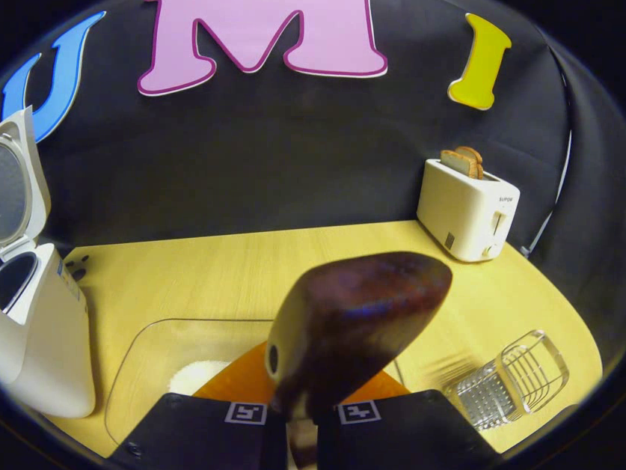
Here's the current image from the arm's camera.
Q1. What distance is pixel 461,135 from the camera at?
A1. 16.4 inches

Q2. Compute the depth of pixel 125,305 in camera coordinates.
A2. 11.9 inches

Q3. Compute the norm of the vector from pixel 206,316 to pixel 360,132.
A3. 16.3 inches

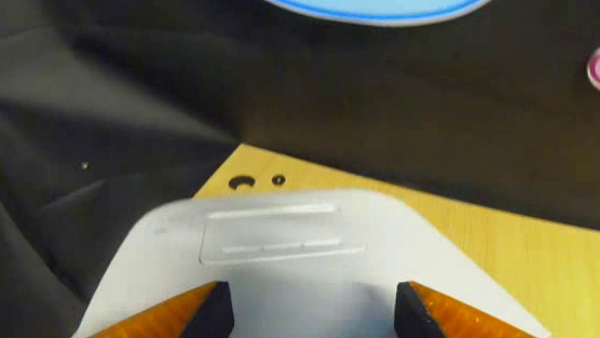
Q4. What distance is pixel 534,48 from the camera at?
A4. 10.2 inches

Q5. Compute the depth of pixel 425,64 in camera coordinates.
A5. 12.8 inches

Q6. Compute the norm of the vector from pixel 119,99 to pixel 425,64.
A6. 18.4 inches

